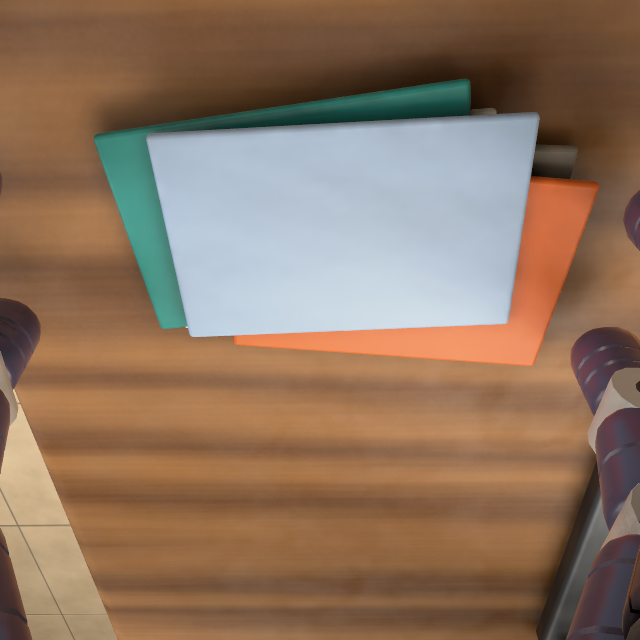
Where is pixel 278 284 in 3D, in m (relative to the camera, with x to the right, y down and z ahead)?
(-0.016, -0.014, 0.213)

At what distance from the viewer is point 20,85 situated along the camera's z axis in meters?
0.19

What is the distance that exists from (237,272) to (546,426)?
6.94 inches

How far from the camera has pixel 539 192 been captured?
19.6 cm

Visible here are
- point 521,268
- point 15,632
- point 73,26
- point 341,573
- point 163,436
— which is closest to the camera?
point 15,632

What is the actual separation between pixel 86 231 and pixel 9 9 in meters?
0.08

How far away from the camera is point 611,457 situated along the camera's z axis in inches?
6.45

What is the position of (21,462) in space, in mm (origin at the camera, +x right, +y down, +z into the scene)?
(-764, 365, 1414)

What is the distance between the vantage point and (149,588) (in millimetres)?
358

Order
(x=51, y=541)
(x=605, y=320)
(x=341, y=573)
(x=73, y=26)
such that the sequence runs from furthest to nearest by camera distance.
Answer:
(x=51, y=541) → (x=341, y=573) → (x=605, y=320) → (x=73, y=26)

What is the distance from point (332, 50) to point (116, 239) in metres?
0.11

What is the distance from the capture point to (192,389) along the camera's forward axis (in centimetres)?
26.7

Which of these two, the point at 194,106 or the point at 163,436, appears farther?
the point at 163,436

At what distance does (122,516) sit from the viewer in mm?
319

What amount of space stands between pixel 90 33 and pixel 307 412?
18.2 cm

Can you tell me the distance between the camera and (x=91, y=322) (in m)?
0.25

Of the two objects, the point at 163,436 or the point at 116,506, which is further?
the point at 116,506

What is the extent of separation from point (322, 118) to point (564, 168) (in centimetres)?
8.9

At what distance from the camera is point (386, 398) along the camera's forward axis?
0.27 m

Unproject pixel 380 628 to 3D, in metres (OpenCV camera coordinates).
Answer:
(0.042, 0.213, 0.382)

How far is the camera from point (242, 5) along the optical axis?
17.9 cm

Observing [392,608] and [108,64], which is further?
[392,608]

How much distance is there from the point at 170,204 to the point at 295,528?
0.21 meters
